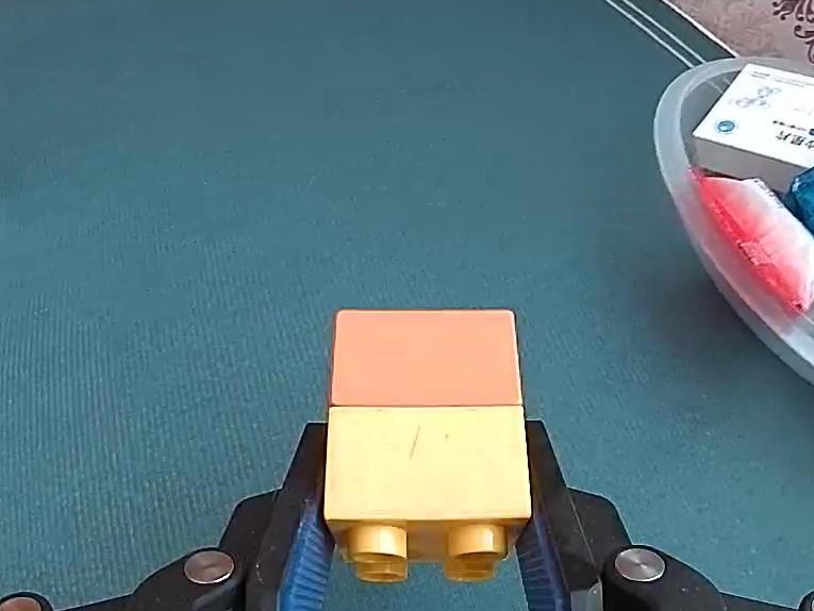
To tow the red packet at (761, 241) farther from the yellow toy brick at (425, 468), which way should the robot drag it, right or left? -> right
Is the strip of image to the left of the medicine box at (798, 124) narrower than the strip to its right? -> no
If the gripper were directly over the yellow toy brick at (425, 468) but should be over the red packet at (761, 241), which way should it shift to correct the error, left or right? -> right
